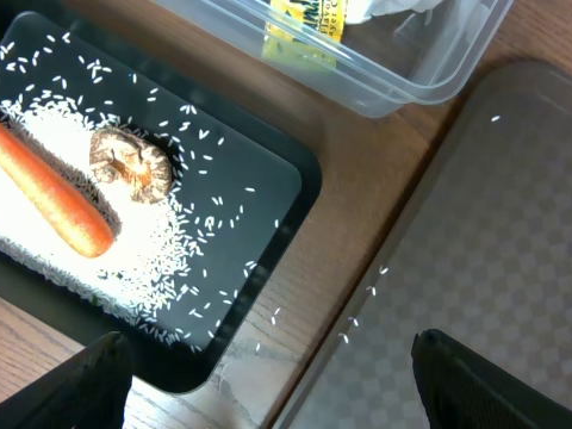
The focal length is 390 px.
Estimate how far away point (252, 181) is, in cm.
28.9
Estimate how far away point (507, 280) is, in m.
0.291
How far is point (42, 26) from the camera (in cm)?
28.7
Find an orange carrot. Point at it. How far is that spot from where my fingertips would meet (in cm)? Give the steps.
Where the fingertips would meet: at (269, 351), depth ≈ 9.5 cm
Orange carrot: at (73, 216), depth ≈ 26.1 cm
Forward = object depth − fingertip depth = 26.1 − 9.5 = 16.6 cm
Right of the fingertips ≈ -13.5 cm
Down from the fingertips ≈ -3.3 cm
Distance = √(forward² + right² + down²) = √(16.6² + (-13.5)² + (-3.3)²) = 21.6 cm
